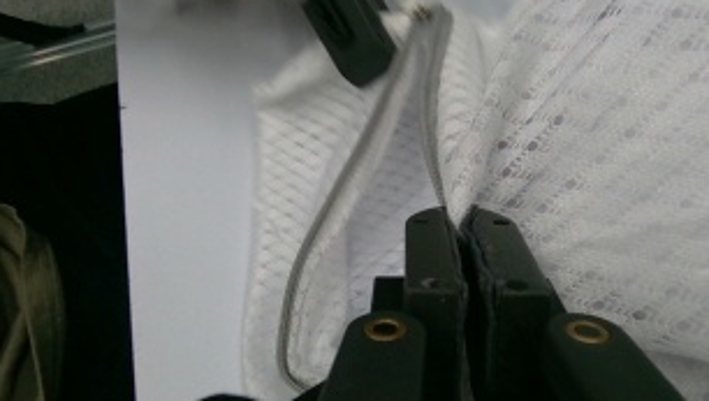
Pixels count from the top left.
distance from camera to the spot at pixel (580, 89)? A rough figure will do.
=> 15 centimeters.
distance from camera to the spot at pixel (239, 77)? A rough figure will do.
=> 25 centimeters.
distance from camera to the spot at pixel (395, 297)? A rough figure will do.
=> 9 centimeters.
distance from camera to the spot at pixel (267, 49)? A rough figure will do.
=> 25 centimeters.
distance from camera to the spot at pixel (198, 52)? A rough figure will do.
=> 26 centimeters.
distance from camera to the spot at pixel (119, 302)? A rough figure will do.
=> 35 centimeters.
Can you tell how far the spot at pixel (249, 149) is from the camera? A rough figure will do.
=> 23 centimeters.
